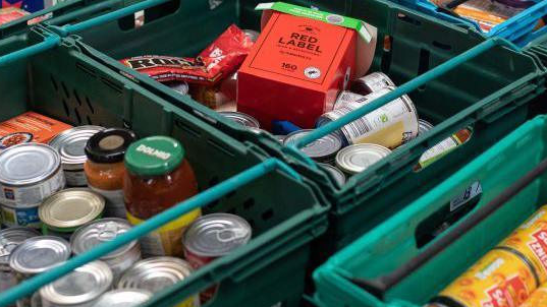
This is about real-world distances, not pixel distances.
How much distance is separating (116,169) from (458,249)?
81cm

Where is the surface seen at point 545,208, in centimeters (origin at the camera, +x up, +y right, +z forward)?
(-13, 63, 204)

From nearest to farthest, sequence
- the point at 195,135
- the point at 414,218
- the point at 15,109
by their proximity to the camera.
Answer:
the point at 414,218
the point at 195,135
the point at 15,109

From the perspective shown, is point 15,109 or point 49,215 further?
point 15,109

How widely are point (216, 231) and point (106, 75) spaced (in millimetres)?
624

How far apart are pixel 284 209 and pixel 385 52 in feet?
3.12

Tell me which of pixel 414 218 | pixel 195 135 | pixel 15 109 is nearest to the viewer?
pixel 414 218

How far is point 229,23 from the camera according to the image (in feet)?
10.2

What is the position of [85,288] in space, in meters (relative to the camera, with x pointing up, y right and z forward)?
(-0.27, -0.37, 1.76)

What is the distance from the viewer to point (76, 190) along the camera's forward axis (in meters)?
2.09

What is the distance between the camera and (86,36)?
2662 mm

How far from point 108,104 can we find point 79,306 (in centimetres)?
80

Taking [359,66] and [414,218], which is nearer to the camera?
[414,218]

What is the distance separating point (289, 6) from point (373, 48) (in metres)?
0.28

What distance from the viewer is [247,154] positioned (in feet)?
6.57

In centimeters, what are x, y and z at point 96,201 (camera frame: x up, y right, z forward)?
(-11, -41, 206)

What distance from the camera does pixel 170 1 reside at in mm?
2888

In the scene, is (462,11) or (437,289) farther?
(462,11)

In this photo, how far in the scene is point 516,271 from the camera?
1.82m

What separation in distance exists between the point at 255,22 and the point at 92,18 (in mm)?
635

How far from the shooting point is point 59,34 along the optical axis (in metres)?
2.50

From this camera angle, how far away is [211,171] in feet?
7.03

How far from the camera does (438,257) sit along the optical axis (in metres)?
1.84
